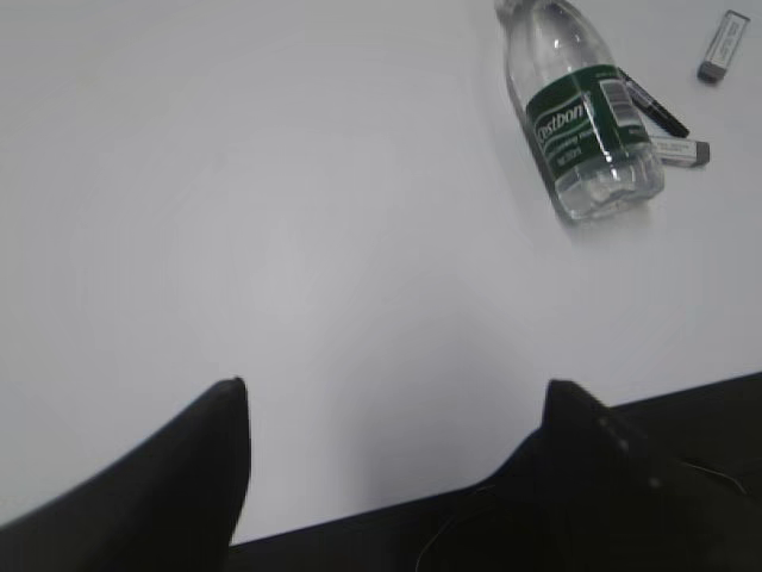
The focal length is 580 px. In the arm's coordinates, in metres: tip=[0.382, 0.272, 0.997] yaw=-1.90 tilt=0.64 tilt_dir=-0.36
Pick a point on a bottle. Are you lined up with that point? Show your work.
Bottle: at (580, 118)
Going straight down, the gripper lands at: (378, 432)
Gap right in the picture ~ 0.114 m
Gap up in the picture ~ 0.174 m
Picture right, in the arm's axes = (cos(yaw), sin(yaw)) = (cos(-1.90), sin(-1.90)) = (-0.323, -0.946)
Picture up, in the arm's axes = (-sin(yaw), cos(yaw)) = (0.946, -0.323)
Move = gap right * picture right + gap up * picture up = 0.114 * (-0.323, -0.946) + 0.174 * (0.946, -0.323) = (0.128, -0.164) m
New position = tip + move = (0.382, 0.272) + (0.128, -0.164) = (0.510, 0.108) m
Length of the move = sqrt(0.128**2 + (-0.164)**2) = 0.208 m
Lined up (within 0.02 m)? 0.208 >= 0.02, so no
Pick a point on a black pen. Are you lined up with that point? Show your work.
Black pen: at (649, 106)
Going straight down, the gripper lands at: (378, 432)
Gap right in the picture ~ 0.180 m
Gap up in the picture ~ 0.210 m
Picture right, in the arm's axes = (cos(yaw), sin(yaw)) = (cos(-1.90), sin(-1.90)) = (-0.323, -0.946)
Picture up, in the arm's axes = (-sin(yaw), cos(yaw)) = (0.946, -0.323)
Move = gap right * picture right + gap up * picture up = 0.180 * (-0.323, -0.946) + 0.210 * (0.946, -0.323) = (0.141, -0.238) m
New position = tip + move = (0.382, 0.272) + (0.141, -0.238) = (0.523, 0.034) m
Length of the move = sqrt(0.141**2 + (-0.238)**2) = 0.277 m
Lined up (within 0.02 m)? 0.277 >= 0.02, so no
